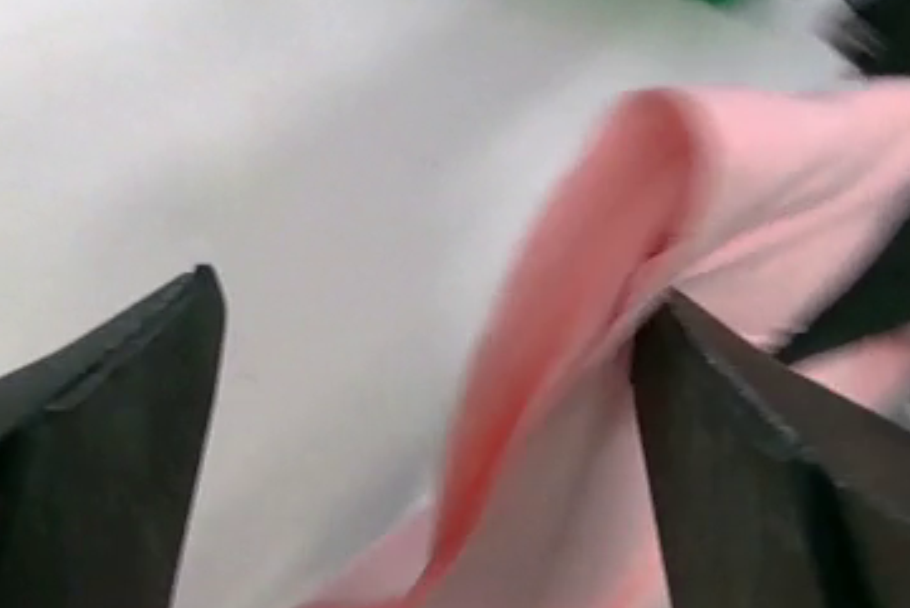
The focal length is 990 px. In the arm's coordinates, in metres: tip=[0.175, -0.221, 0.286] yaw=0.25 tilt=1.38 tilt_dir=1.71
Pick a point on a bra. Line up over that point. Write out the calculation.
Bra: pixel (543, 425)
Where the gripper would land: (82, 518)
Error right in the picture ≈ 0.011 m
Error up in the picture ≈ -0.020 m (measured parallel to the ground, though from here the point appears above the landing spot)
Picture right, in the arm's axes = (cos(yaw), sin(yaw)) = (cos(0.25), sin(0.25)) = (0.969, 0.247)
Picture up, in the arm's axes = (-sin(yaw), cos(yaw)) = (-0.247, 0.969)
Move = error right × picture right + error up × picture up = 0.011 × (0.969, 0.247) + (-0.020) × (-0.247, 0.969) = (0.016, -0.017) m
Goal = tip + move = (0.175, -0.221) + (0.016, -0.017) = (0.191, -0.238) m
Distance to move = √(0.016² + (-0.017)²) = 0.023 m
Lined up before moving (within 0.02 m)? 0.023 ≥ 0.02, so no
